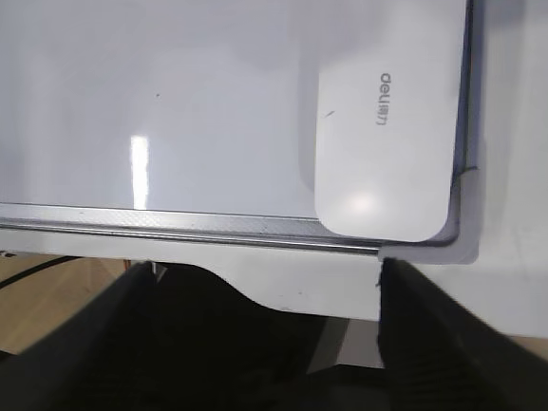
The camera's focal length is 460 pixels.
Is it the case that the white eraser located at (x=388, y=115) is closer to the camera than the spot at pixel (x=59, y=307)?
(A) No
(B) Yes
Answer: (B)
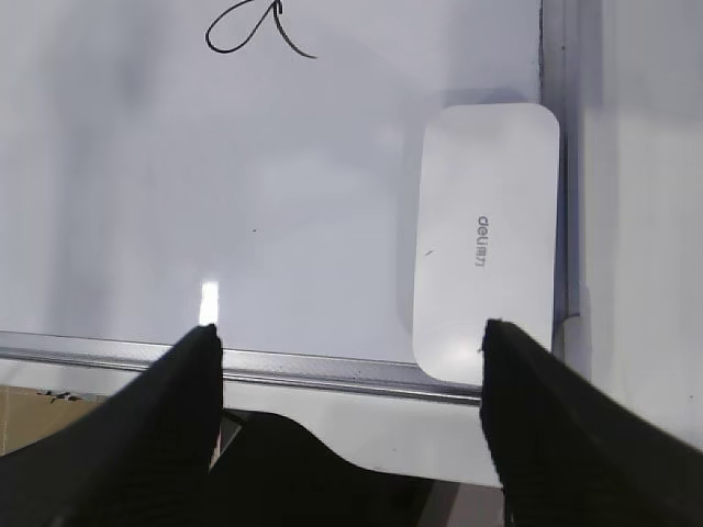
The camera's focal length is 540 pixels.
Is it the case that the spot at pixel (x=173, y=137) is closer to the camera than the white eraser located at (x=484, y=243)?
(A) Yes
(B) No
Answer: (B)
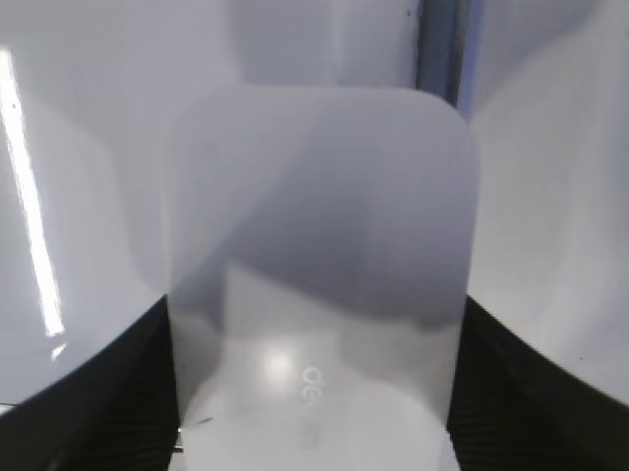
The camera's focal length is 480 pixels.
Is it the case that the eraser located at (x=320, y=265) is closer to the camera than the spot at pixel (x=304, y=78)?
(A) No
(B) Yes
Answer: (B)
